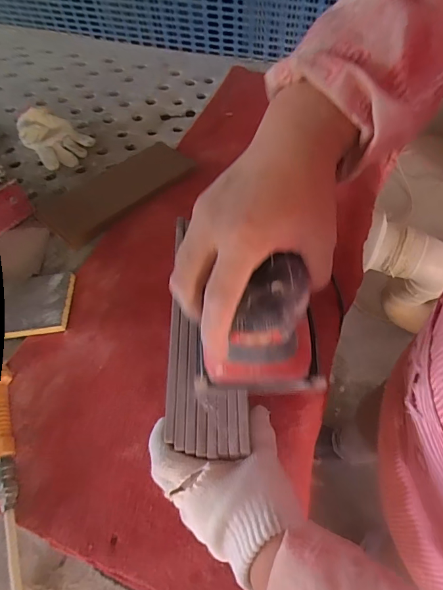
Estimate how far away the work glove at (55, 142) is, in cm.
75.7
